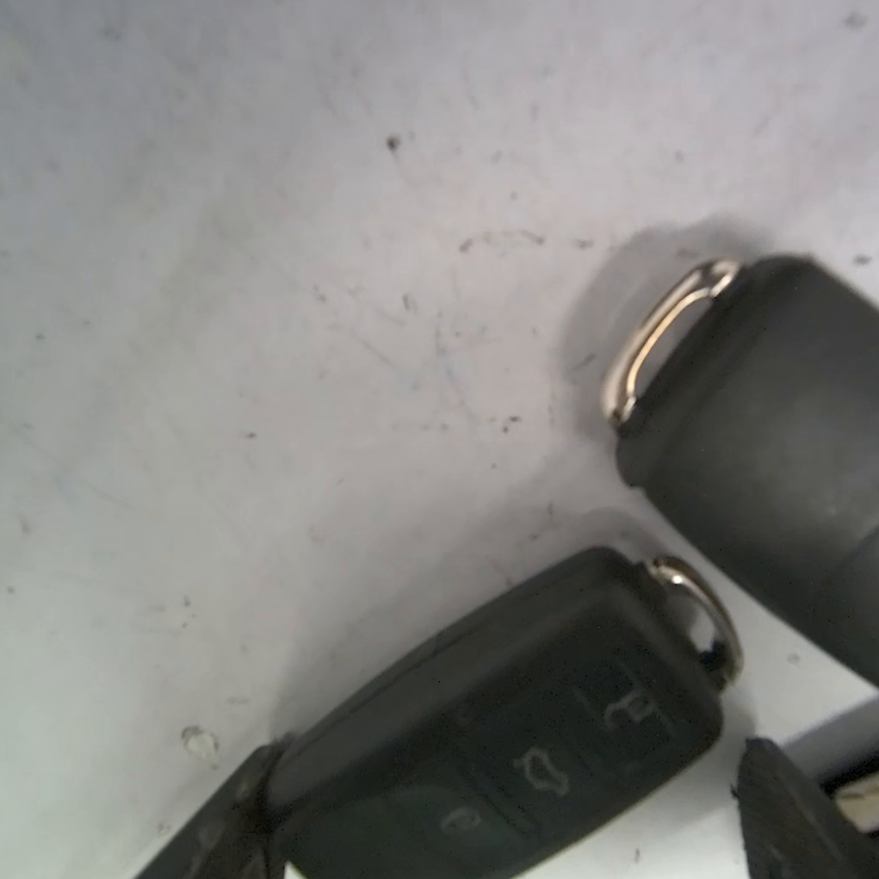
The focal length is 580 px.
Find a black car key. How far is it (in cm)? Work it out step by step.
Position in the image: (548, 708)
Edge pixels: (298, 868), (718, 604)
Span in pixels = sqrt((718 - 298)^2 + (868 - 604)^2) = 496 px
Real span ≈ 6.8 cm
Distance from the camera = focal length * real span / span in pixels = 580 * 6.8 / 496 = 8.0 cm
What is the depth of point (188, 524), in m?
0.081
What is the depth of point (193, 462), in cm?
7.9
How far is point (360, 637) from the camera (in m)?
0.087
